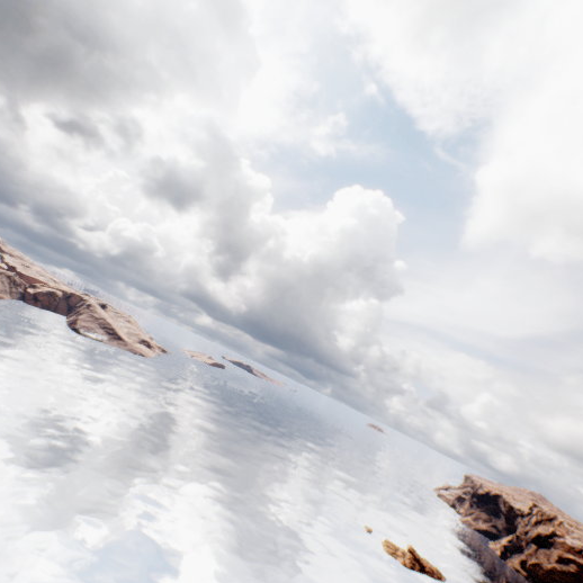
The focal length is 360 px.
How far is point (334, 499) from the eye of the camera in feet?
240

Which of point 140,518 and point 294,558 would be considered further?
point 294,558

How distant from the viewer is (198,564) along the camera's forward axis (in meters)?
33.9

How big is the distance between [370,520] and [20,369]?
7147 cm

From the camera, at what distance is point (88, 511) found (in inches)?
1314

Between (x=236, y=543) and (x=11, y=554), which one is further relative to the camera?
(x=236, y=543)

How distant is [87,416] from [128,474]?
1633 centimetres

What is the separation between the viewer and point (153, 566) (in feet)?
101

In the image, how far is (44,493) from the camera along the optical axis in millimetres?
32704

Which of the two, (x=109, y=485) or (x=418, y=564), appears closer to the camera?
(x=109, y=485)

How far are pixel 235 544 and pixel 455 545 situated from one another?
65.4 m

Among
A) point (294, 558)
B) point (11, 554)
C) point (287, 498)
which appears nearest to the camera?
point (11, 554)

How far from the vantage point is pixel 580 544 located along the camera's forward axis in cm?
7667

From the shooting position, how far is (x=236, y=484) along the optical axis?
56.9 metres

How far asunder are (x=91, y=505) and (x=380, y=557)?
44.6 metres

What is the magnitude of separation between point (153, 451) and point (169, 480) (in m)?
7.87

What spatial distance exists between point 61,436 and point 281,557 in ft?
105

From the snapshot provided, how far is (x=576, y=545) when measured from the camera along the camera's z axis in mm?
76417

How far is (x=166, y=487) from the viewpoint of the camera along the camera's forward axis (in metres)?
45.0

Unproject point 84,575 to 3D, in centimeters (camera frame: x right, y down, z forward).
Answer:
(-1602, 2201, 2616)

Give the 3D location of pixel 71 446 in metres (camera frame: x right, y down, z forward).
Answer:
(-28.30, 19.94, 43.55)

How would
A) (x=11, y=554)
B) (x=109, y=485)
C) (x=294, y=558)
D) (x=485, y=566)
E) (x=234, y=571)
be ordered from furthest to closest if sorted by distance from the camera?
(x=485, y=566), (x=294, y=558), (x=109, y=485), (x=234, y=571), (x=11, y=554)

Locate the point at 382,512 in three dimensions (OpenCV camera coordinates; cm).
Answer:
(1935, 4869, 7971)
